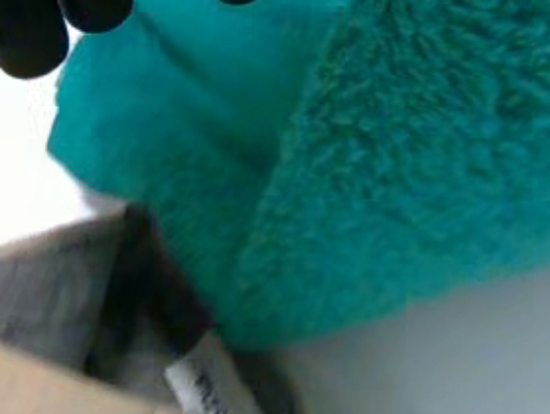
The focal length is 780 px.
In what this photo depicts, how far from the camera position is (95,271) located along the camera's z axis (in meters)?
0.181

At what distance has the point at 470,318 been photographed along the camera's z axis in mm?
176

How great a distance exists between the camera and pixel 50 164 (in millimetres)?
316

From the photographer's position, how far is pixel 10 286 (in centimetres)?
16.2
